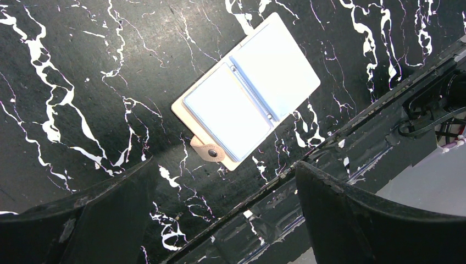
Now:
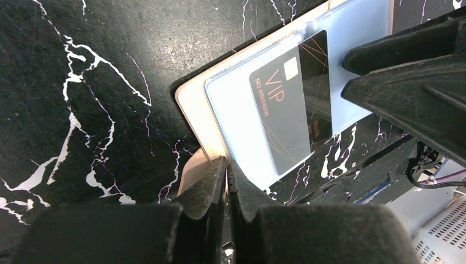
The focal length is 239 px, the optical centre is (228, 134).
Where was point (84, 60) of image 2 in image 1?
[130, 103]
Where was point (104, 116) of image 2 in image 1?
[142, 125]
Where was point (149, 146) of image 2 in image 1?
[166, 137]
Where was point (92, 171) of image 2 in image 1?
[143, 154]
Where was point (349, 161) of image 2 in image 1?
[323, 131]
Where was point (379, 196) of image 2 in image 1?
[384, 160]
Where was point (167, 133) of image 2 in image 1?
[174, 129]
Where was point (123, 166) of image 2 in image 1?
[157, 150]
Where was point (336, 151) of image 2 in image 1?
[302, 125]
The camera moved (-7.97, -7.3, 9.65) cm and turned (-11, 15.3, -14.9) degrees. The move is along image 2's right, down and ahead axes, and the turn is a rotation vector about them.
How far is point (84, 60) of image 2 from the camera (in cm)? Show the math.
Match in image 1: (130, 103)
Lens distortion: small
With the camera's turn undone = (130, 103) rotated by (11, -15.3, 14.9) degrees = (57, 5)
Disparity in y = 5 - 60 = -55 px
Pixels from centre = 5 - 134 = -129 px
Depth = (focal length · move down - pixels from centre · move ahead) / disparity = (239 · (-7.3) - (-129) · 9.65) / (-55) = (-1744.7 - (-1244.85)) / (-55) = -499.85 / (-55) = 9.1 cm
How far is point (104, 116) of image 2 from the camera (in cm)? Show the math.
Match in image 1: (142, 125)
Lens distortion: small
With the camera's turn undone = (142, 125) rotated by (11, -15.3, 14.9) degrees = (69, 38)
Disparity in y = 38 - 116 = -78 px
Pixels from centre = 38 - 134 = -96 px
Depth = (focal length · move down - pixels from centre · move ahead) / disparity = (239 · (-7.3) - (-96) · 9.65) / (-78) = (-1744.7 - (-926.4)) / (-78) = -818.3 / (-78) = 10.5 cm
